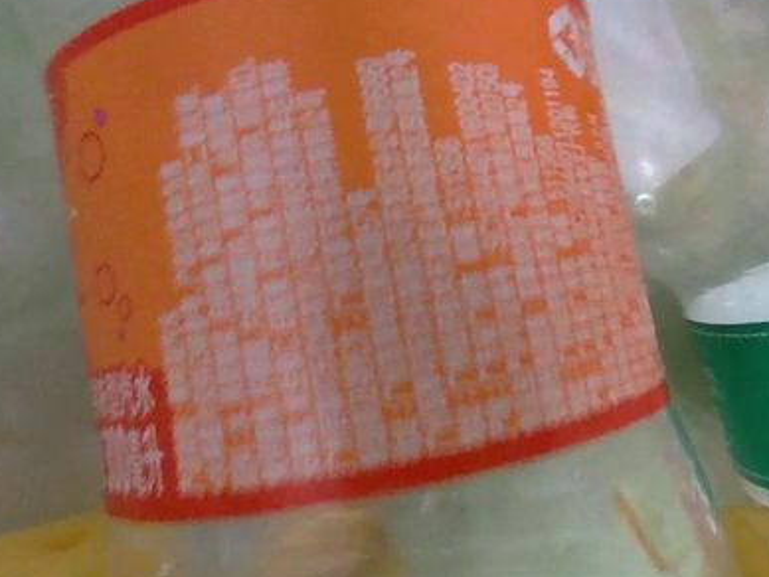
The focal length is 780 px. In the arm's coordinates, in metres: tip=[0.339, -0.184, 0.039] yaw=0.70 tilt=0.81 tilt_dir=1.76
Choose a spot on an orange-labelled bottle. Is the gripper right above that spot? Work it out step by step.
Orange-labelled bottle: pixel (370, 236)
Where the gripper would land: (438, 496)
Error right in the picture: about -0.021 m
Error up in the picture: about 0.026 m
Picture right, in the arm's axes = (cos(yaw), sin(yaw)) = (cos(0.70), sin(0.70)) = (0.765, 0.644)
Picture up, in the arm's axes = (-sin(yaw), cos(yaw)) = (-0.644, 0.765)
Move = error right * picture right + error up * picture up = -0.021 * (0.765, 0.644) + 0.026 * (-0.644, 0.765) = (-0.033, 0.006) m
Target = tip + move = (0.339, -0.184) + (-0.033, 0.006) = (0.306, -0.178) m
Length of the move = sqrt((-0.033)^2 + 0.006^2) = 0.034 m
Lined up (within 0.02 m)? 0.034 >= 0.02, so no
